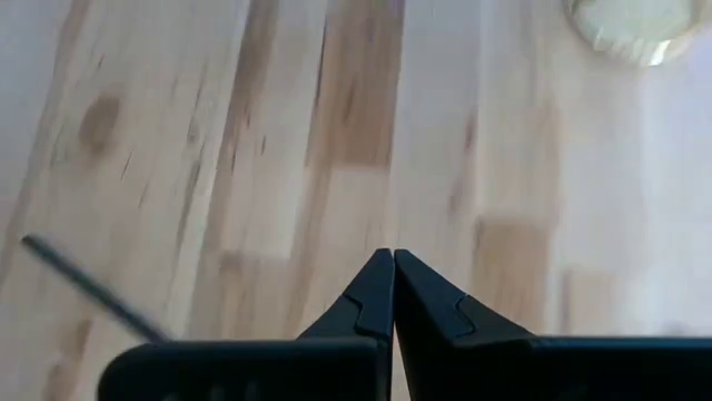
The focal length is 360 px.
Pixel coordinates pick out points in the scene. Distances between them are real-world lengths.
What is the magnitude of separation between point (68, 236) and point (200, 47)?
0.385ft

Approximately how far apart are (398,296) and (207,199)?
12.9 centimetres

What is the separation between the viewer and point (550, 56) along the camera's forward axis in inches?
7.95

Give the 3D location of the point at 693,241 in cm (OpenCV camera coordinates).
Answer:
(16.7, 2.0, 18.2)

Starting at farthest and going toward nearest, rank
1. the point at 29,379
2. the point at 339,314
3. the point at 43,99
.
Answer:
the point at 43,99
the point at 29,379
the point at 339,314

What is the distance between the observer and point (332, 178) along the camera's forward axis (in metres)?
0.184

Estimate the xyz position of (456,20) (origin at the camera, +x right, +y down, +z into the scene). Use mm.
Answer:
(53, -103, 205)

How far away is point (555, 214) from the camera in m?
0.183

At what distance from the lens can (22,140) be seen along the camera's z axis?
0.184 metres

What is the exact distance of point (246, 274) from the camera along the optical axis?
0.173m

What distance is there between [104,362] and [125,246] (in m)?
0.052

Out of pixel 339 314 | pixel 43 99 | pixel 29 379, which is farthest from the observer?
pixel 43 99

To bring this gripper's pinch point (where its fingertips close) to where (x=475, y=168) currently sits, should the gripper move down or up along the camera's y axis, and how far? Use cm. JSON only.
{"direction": "up", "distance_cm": 3.6}

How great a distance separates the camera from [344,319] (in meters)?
0.065

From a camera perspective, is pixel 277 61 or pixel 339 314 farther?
pixel 277 61

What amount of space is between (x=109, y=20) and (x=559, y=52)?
0.252m

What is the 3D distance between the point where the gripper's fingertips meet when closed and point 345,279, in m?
0.070

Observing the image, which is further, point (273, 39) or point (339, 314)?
point (273, 39)

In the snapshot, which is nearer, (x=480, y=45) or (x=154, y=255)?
(x=154, y=255)

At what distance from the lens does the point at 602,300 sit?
0.174m

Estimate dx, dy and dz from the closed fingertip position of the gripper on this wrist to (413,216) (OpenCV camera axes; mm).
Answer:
(14, -11, 72)

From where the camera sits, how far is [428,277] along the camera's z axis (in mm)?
85

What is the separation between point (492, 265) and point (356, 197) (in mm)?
74

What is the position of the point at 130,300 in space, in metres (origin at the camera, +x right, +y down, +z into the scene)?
(-0.109, 0.046, 0.169)

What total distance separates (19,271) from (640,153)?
0.317m

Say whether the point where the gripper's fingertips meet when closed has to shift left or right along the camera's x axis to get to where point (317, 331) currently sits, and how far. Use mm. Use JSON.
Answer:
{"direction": "left", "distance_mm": 18}

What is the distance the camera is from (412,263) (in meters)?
0.094
